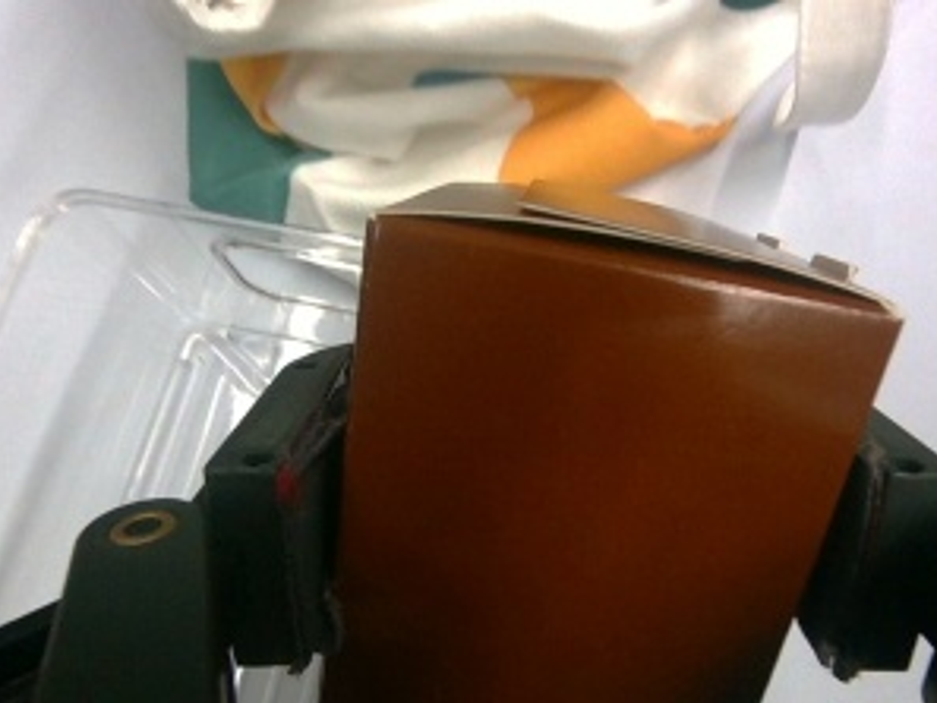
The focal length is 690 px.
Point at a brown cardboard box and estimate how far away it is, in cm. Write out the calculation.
Pixel: (616, 370)
Edge pixels: (347, 461), (831, 510)
Span in pixels = sqrt((831 - 347)^2 + (510 - 461)^2) = 486 px
Real span: about 5.3 cm
Distance from the camera = focal length * real span / span in pixels = 690 * 5.3 / 486 = 7.5 cm
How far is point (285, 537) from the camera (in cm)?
7.3
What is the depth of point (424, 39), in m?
0.186
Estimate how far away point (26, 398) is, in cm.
22.7
